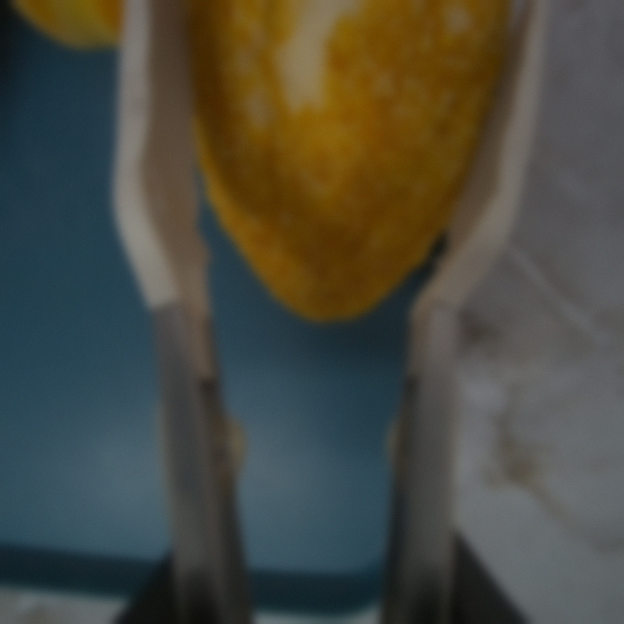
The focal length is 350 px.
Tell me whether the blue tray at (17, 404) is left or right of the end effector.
left
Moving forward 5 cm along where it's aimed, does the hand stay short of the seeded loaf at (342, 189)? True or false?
false
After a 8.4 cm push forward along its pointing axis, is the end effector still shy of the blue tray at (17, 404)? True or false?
false
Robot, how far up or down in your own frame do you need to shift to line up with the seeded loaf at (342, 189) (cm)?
up by 7.4 cm
